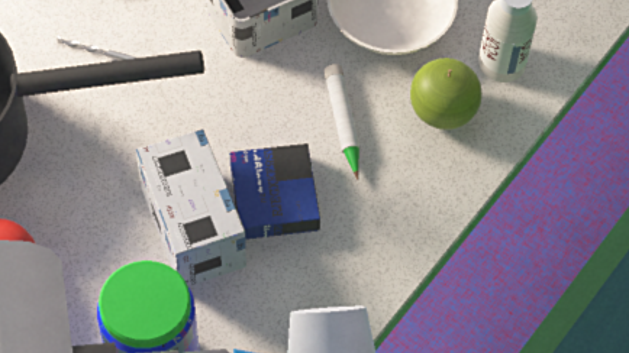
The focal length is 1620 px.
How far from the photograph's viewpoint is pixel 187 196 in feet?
4.75

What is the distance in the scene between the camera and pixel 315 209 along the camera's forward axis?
4.911 feet

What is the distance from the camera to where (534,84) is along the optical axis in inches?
62.92

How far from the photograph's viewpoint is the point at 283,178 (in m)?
1.51

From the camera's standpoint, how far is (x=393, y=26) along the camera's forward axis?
1623 mm

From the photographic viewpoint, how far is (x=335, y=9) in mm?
1611

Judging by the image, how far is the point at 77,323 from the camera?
1.46m

